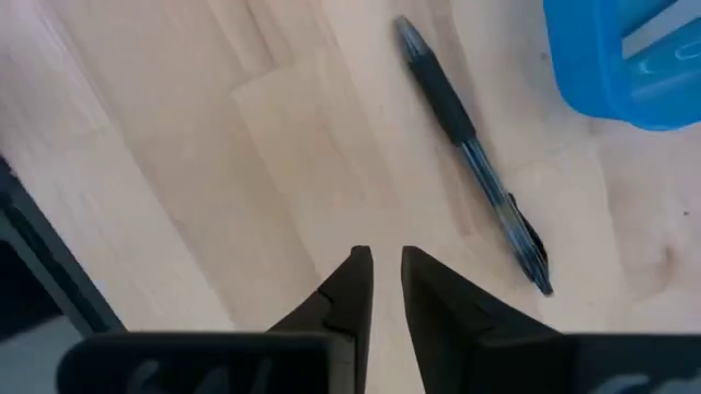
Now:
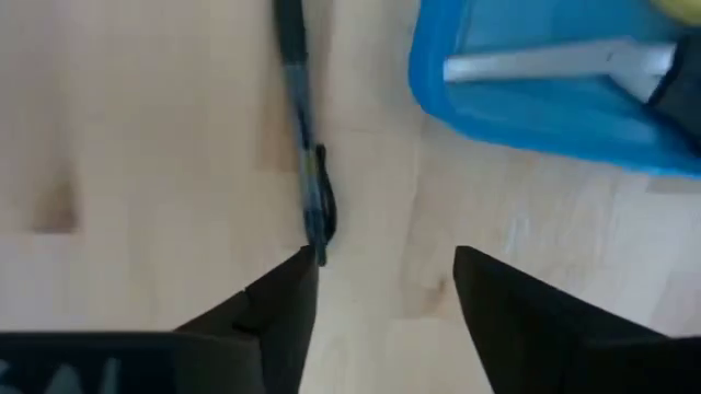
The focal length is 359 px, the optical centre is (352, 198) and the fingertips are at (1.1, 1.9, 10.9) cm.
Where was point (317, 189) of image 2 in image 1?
[522, 230]
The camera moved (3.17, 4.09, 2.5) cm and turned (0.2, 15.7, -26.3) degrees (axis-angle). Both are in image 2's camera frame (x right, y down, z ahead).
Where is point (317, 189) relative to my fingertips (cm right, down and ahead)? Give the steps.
Same point in image 1: (522, 230)
Lens distortion: small
With the camera's turn undone = (522, 230) rotated by (-0.2, -15.7, 26.3) degrees = (387, 274)
Parallax in y = 274 - 189 = 85 px
Pixels from centre = 274 - 198 = 76 px
Depth = (focal length × move down - pixels from centre × move ahead) / parallax = (359 × 4.09 - 76 × 2.5) / 85 = (1468.31 - 190) / 85 = 1278.31 / 85 = 15.0 cm
Right of the camera = (x - centre x) × depth / focal length = (317 - 352) × 15.0 / 359 = -1.5 cm
Down from the camera = (y - centre y) × depth / focal length = (189 - 198) × 15.0 / 359 = -0.4 cm
From the fingertips = (right, down, depth) - fingertips = (-1.5, -0.4, 15.0) - (1.1, 1.9, 10.9) = (-2.6, -2.3, 4.1) cm
Between the fingers? no
